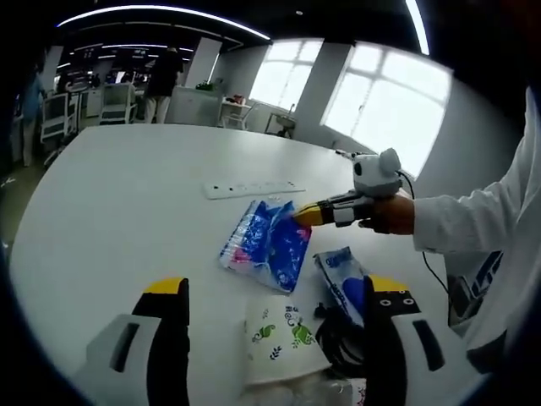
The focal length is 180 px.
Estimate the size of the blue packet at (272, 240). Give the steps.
Actual span ≈ 10.5 cm
Edges: (237, 225), (304, 254)
Span in pixels = sqrt((304 - 237)^2 + (254 - 225)^2) = 73 px
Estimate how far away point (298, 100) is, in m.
2.923
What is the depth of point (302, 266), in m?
0.261
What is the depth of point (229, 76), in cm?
454.0
